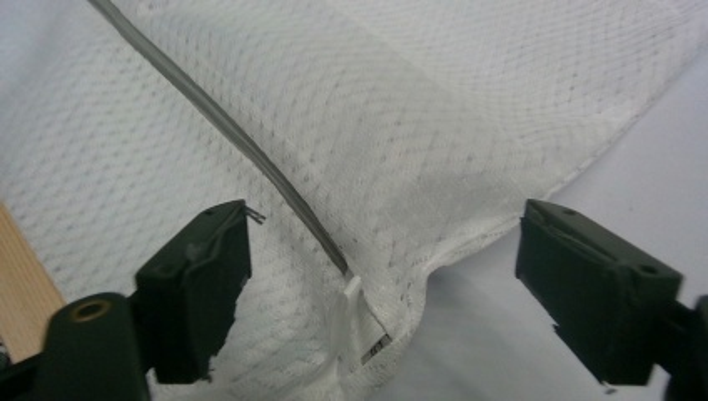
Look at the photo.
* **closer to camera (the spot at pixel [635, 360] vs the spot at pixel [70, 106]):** spot at pixel [635, 360]
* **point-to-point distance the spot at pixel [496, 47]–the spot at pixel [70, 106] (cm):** 22
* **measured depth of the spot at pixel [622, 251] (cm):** 7
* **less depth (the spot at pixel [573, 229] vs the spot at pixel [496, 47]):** spot at pixel [573, 229]
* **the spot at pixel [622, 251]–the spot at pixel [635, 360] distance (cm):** 2
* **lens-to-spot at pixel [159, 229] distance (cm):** 15
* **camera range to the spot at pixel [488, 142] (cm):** 14
